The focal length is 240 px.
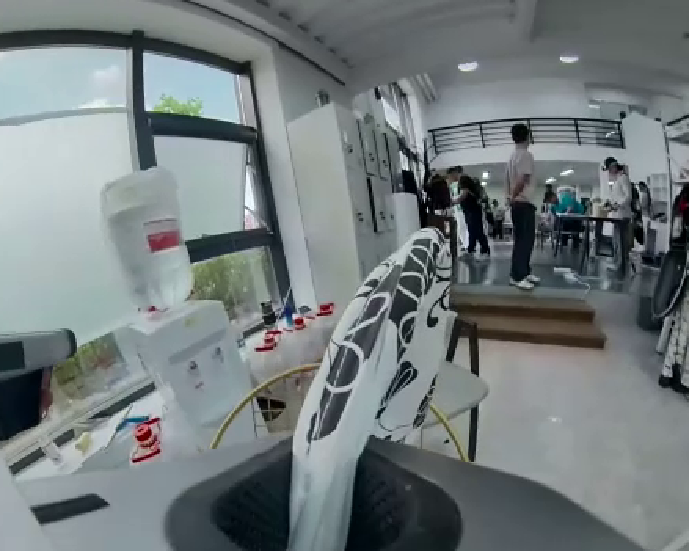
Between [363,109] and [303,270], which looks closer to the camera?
[303,270]

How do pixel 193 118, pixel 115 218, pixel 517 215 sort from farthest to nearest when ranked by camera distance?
pixel 517 215 > pixel 193 118 > pixel 115 218

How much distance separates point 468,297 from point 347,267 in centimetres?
135.2

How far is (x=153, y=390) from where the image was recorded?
39.11 inches

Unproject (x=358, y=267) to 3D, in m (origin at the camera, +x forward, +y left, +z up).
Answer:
(1.604, -0.095, 0.053)

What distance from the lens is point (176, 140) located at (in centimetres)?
125.2

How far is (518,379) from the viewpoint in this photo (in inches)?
50.38

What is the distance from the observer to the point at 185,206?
4.424 feet

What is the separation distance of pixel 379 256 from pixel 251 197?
43.59 inches

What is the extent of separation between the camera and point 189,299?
32.17 inches

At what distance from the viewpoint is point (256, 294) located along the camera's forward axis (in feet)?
6.226

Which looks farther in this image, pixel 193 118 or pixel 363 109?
pixel 363 109

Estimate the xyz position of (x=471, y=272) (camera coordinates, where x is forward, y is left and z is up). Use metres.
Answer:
(2.963, -1.655, 0.074)

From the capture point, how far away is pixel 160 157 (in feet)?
3.854

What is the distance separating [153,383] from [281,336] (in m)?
0.808

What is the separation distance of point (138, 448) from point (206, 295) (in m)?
1.130

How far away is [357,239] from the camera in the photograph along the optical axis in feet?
5.195
